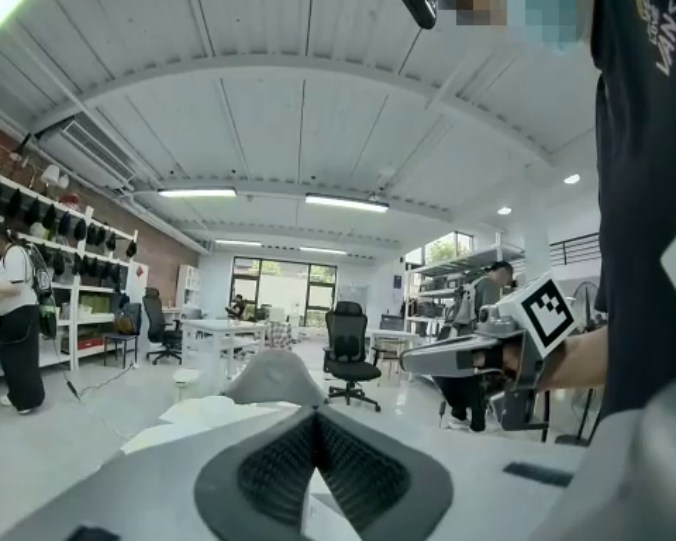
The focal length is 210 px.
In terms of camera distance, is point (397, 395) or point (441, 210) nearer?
point (397, 395)

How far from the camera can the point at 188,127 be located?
192.4cm

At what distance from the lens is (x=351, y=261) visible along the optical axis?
4.914 meters

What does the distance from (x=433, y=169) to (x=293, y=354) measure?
2.911 metres

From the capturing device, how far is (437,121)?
1.949m

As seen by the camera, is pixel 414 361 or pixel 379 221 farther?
pixel 379 221

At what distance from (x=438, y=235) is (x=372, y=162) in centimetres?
244.8

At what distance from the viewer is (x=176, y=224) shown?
4.420m

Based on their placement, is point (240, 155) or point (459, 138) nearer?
point (459, 138)

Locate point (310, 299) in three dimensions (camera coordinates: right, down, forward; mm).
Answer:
(-598, 629, 4602)

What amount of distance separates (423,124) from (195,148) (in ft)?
8.994

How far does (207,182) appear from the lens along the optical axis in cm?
301.4

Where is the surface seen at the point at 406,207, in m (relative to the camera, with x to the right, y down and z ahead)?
(1.156, -1.070, 3.575)

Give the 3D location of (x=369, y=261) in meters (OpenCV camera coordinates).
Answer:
(0.736, -0.219, 4.984)

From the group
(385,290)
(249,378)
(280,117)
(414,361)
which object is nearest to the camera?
(414,361)

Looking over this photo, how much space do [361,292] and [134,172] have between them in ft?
15.661

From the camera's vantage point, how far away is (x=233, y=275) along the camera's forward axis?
14.978 feet

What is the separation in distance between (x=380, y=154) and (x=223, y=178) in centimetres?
239.0

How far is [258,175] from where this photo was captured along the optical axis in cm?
304.3

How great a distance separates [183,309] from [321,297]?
332.5cm

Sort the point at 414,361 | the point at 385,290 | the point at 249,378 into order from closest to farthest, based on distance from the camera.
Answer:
the point at 414,361
the point at 249,378
the point at 385,290

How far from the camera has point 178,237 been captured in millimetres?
4239

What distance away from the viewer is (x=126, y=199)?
8.551ft
